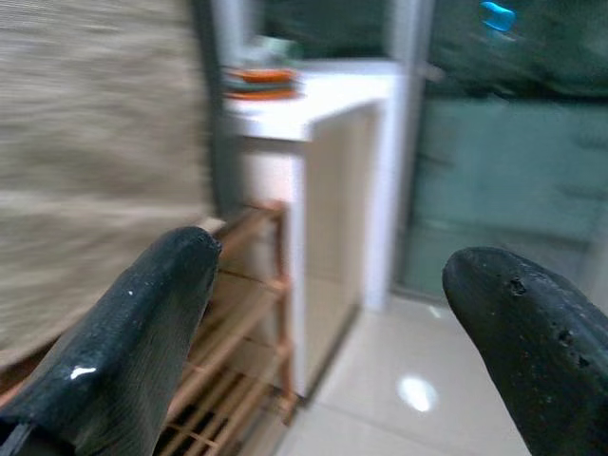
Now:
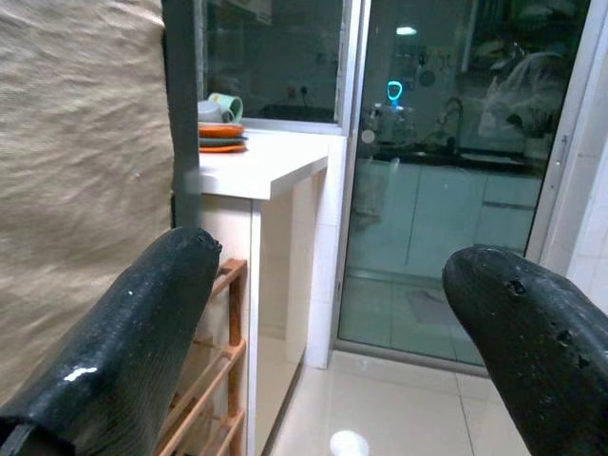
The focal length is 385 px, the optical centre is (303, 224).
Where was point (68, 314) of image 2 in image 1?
[110, 237]
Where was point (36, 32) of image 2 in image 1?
out of view
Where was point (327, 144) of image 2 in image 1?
[386, 84]
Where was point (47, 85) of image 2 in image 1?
[73, 36]
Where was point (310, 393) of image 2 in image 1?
[366, 334]
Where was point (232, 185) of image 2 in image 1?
[277, 129]
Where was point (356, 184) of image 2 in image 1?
[422, 128]
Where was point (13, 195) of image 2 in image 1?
[53, 134]
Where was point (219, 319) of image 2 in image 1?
[265, 256]
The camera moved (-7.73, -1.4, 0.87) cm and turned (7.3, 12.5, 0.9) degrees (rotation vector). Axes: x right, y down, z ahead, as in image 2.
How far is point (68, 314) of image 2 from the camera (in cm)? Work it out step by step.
In image 1: (110, 237)
Lens distortion: small
Corrected for the turn = (110, 237) rotated by (-7.3, -12.5, -0.9) degrees = (-14, 297)
Disparity in x = -14 − 68 = -82 px
Pixels from centre = -14 − 303 = -317 px
Depth = (focal length × move right − pixels from centre × move ahead) / disparity = (385 × (-7.73) − (-317) × 0.87) / (-82) = (-2976.05 − (-275.79)) / (-82) = -2700.26 / (-82) = 32.9 cm
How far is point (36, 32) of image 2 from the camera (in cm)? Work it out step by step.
In image 1: out of view, so can't triangulate
Estimated depth ≈ 28.2 cm
